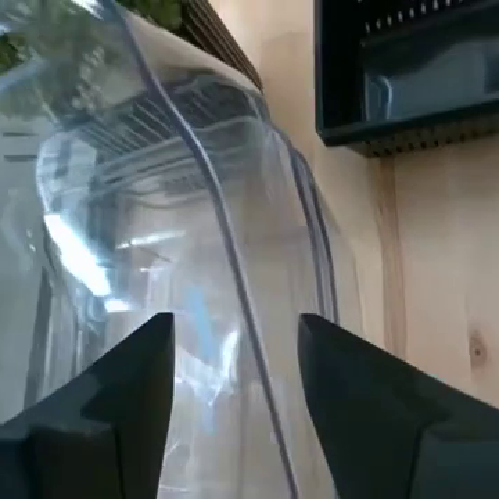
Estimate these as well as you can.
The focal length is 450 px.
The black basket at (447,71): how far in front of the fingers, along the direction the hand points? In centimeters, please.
Around 22 cm to go.

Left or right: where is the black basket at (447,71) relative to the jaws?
right

